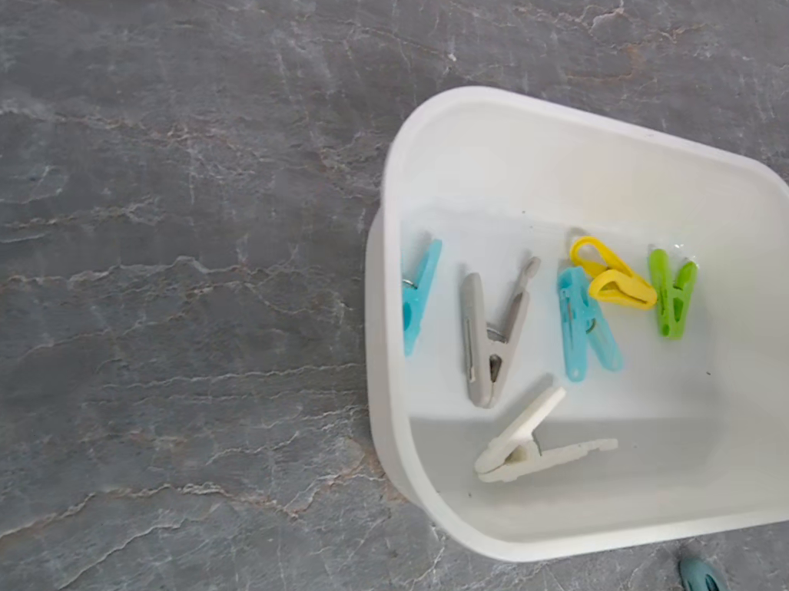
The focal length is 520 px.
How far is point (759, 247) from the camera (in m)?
0.28
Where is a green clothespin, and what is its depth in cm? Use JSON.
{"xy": [674, 292], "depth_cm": 29.8}
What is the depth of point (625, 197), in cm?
26.8
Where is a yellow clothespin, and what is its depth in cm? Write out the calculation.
Location: (618, 286)
Edges: (571, 247), (642, 308)
Span in the image = sqrt((642 - 571)**2 + (308 - 247)**2) = 94 px
Real span ~ 4.9 cm
Depth = focal length * real span / span in the image = 520 * 4.9 / 94 = 27.1 cm
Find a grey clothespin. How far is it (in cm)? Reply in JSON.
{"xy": [490, 347], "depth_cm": 23.5}
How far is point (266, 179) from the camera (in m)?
0.22
